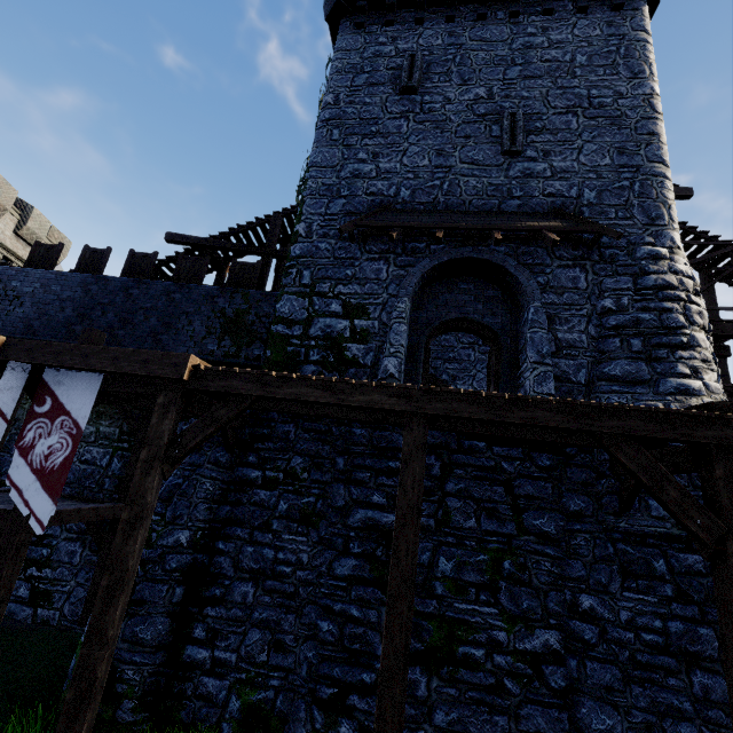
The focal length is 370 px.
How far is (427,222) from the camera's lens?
9094 millimetres

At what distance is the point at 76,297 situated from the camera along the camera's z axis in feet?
40.7

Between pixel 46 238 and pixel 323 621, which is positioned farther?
pixel 46 238

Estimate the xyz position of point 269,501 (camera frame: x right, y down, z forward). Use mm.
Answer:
(-1956, 2719, 7406)

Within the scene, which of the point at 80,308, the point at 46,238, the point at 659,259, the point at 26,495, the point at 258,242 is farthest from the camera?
the point at 46,238

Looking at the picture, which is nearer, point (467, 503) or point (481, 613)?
point (481, 613)

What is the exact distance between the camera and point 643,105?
9992 mm

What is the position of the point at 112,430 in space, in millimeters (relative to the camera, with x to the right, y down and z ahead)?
(-7944, 1990, 11477)

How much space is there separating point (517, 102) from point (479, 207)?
384 cm

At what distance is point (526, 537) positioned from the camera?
674cm

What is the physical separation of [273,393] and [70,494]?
9195 millimetres

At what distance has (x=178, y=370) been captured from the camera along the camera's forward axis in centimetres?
591

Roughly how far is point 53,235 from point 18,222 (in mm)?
2768

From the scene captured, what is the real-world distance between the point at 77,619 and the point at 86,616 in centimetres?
93

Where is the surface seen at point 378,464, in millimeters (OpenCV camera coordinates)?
(246, 2000, 7484)

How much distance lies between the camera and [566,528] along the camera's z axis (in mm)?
6770

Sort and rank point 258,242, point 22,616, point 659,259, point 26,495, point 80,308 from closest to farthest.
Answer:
1. point 26,495
2. point 659,259
3. point 22,616
4. point 80,308
5. point 258,242

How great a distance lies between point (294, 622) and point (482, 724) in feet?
10.8

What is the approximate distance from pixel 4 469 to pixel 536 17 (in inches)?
857

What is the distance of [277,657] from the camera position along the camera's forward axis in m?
6.19

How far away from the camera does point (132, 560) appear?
5.25 meters

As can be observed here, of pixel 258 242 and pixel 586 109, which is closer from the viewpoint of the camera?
pixel 586 109

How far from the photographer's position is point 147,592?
6.44 meters
